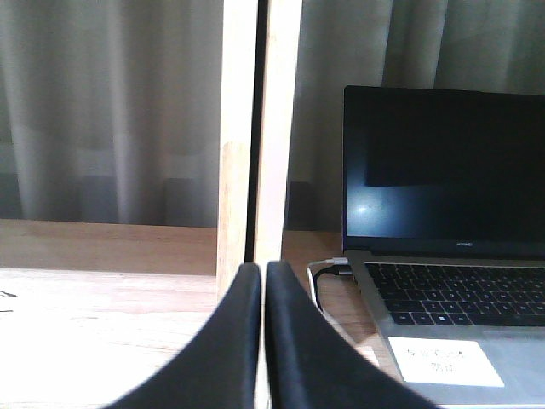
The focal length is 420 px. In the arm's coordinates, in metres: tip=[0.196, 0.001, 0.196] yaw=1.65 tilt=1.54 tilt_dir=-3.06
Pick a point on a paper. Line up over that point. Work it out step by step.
Paper: pixel (427, 361)
Where the gripper would land: (261, 290)
Offset right in the image ≈ 0.152 m
Offset up in the image ≈ 0.163 m, after correcting for the viewing angle (in raw pixels, the point is below the landing spot)
Image right, in the arm's axes = (cos(yaw), sin(yaw)) = (cos(1.65), sin(1.65)) = (-0.079, 0.997)
Image up, in the arm's axes = (-sin(yaw), cos(yaw)) = (-0.997, -0.079)
Move = offset right · image right + offset up · image up = 0.152 · (-0.079, 0.997) + 0.163 · (-0.997, -0.079) = (-0.175, 0.139) m
New position = tip + move = (0.196, 0.001) + (-0.175, 0.139) = (0.021, 0.140) m
Length of the move = √((-0.175)² + 0.139²) = 0.223 m
Lined up before moving (within 0.02 m)? 0.223 ≥ 0.02, so no
